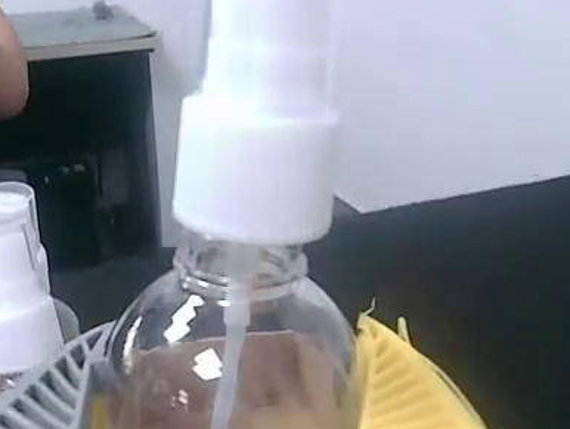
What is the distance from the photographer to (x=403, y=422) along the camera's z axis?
100 millimetres

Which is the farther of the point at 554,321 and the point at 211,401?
the point at 554,321

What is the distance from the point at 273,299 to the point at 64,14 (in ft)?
5.099

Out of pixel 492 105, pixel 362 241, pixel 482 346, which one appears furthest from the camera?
pixel 492 105

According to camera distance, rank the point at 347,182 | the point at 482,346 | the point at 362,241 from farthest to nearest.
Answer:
the point at 347,182 > the point at 362,241 > the point at 482,346

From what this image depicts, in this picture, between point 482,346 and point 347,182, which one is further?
point 347,182

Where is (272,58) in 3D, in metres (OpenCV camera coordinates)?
(-0.002, -0.021, 0.091)

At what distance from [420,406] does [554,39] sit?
786 millimetres

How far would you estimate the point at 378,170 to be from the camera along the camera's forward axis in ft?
3.806

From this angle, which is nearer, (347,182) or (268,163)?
(268,163)

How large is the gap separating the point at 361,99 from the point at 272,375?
1.091m

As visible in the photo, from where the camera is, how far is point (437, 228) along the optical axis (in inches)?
21.79

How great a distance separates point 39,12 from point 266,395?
5.174 ft

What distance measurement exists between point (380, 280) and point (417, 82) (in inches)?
23.97

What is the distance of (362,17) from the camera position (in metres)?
1.106

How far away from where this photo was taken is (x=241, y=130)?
0.301 ft

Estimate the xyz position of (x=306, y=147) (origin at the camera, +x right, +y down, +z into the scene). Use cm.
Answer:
(0.3, -0.9, 9.4)

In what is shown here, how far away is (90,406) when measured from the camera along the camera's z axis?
10.3cm

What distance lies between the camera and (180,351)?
3.96 inches

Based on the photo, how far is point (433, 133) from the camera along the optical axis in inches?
39.94

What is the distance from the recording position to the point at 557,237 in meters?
0.540

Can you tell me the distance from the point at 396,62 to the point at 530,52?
0.254 metres

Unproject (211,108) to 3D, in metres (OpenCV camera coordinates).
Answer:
(-0.010, -0.015, 0.093)
